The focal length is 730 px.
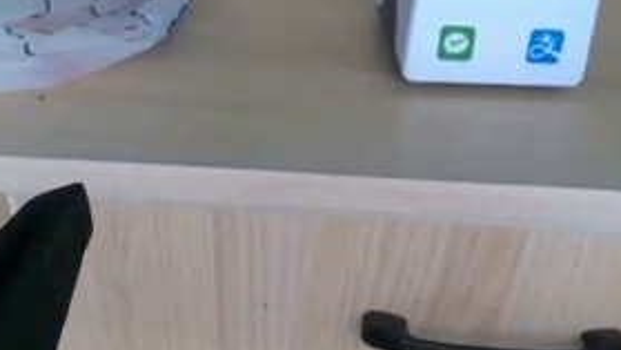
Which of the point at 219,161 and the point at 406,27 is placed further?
the point at 406,27

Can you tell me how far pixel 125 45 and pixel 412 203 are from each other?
6.70 inches

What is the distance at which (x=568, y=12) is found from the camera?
1.209 feet

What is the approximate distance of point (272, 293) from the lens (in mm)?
349

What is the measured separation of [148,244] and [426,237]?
12.7 cm

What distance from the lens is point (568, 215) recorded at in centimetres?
31.3

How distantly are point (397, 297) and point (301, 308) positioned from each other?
47 millimetres

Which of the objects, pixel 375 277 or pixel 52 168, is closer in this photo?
pixel 52 168

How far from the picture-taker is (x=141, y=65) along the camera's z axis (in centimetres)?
38.9

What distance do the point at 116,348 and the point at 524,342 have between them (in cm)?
20.9

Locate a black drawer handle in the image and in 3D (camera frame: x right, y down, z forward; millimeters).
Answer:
(495,346), at (95, 88, 364)

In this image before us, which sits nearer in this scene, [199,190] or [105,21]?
[199,190]

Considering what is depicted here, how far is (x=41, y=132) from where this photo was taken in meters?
0.326

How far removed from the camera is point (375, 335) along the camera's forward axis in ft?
1.134

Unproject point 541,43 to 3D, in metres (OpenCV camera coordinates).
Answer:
(0.118, -0.065, 0.374)

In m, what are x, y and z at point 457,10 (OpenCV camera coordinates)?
(0.073, -0.079, 0.364)

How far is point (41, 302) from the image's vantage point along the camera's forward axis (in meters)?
0.108

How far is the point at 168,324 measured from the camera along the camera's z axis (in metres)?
0.364
